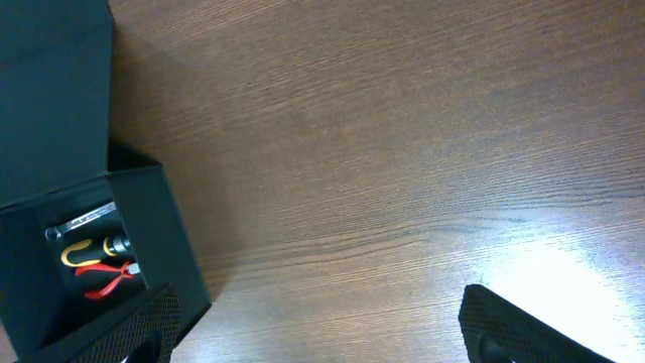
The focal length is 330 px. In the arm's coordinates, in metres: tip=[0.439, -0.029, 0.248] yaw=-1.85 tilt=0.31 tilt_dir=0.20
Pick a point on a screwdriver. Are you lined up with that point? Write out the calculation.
Screwdriver: pixel (88, 251)
Going straight down, the gripper lands at: (356, 176)
Offset right in the image ≈ -0.310 m
Offset up in the image ≈ -0.093 m
Image right, in the arm's axes = (cos(yaw), sin(yaw)) = (cos(-1.85), sin(-1.85)) = (-0.276, -0.961)
Image up, in the arm's axes = (-sin(yaw), cos(yaw)) = (0.961, -0.276)
Move = offset right × image right + offset up × image up = -0.310 × (-0.276, -0.961) + (-0.093) × (0.961, -0.276) = (-0.004, 0.324) m
Goal = tip + move = (0.439, -0.029) + (-0.004, 0.324) = (0.435, 0.295) m
Distance to move = √((-0.004)² + 0.324²) = 0.324 m
Lined up (within 0.02 m)? 0.324 ≥ 0.02, so no
